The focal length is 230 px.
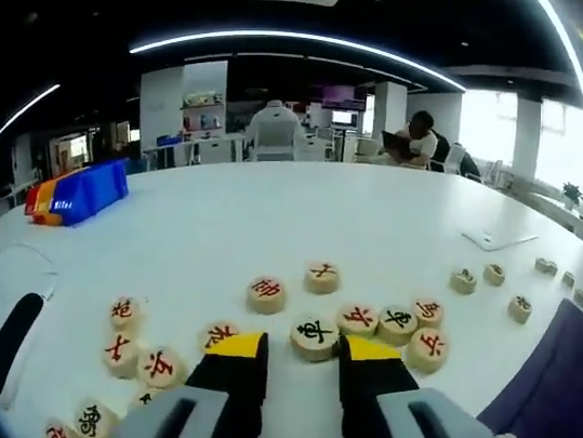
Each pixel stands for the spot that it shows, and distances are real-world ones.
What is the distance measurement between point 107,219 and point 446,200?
65.6 cm

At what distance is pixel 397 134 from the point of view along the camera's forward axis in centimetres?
192.9

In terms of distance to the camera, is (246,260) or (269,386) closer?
(269,386)

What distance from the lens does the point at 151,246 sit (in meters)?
0.213

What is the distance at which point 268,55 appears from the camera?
4.002 m

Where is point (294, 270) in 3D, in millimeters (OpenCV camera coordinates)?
(3, 43, 185)

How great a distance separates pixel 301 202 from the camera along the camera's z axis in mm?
349

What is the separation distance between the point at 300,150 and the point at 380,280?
2.495 metres

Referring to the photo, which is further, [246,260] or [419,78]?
[419,78]

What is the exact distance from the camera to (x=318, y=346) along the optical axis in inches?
4.12

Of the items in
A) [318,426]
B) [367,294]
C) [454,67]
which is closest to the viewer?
[318,426]

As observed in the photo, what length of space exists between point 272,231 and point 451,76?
5594 millimetres

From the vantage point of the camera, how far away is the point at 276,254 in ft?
0.684

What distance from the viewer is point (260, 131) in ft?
7.433

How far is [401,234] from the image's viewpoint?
0.256m

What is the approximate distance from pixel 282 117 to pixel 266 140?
30.2cm

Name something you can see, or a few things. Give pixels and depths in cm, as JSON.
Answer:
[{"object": "white bench", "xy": [259, 214], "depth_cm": 29.7}]

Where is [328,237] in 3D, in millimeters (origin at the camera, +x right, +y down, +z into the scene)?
(40, 20, 244)
